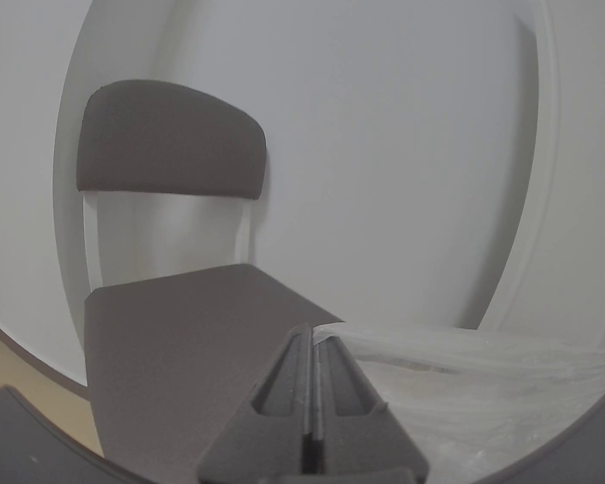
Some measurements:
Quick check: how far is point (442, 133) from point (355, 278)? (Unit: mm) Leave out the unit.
536
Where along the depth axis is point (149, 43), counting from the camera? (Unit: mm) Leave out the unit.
347
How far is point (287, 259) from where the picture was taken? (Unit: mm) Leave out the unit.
645
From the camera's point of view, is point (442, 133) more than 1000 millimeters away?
No.
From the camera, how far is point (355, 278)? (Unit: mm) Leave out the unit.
694
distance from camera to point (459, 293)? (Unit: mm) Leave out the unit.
790
